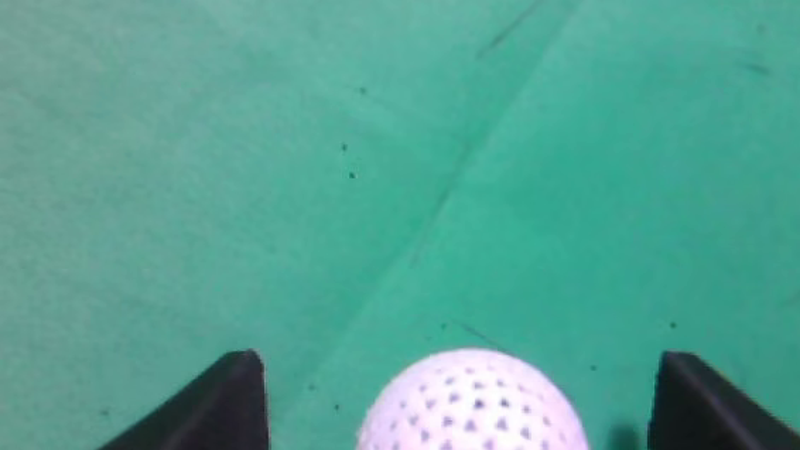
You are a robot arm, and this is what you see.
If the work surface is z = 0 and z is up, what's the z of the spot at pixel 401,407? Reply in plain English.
It's 0.028 m up.
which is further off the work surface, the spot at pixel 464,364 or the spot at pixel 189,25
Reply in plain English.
The spot at pixel 464,364 is higher.
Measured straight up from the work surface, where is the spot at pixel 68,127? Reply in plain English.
It's 0.000 m up.
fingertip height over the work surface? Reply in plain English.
I'd estimate 0.019 m.
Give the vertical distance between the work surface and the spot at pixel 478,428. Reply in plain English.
It's 0.035 m up.
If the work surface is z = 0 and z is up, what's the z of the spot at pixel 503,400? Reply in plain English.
Its height is 0.033 m.
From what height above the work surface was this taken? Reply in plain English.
It's 0.136 m up.
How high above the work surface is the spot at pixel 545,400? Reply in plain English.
It's 0.031 m up.
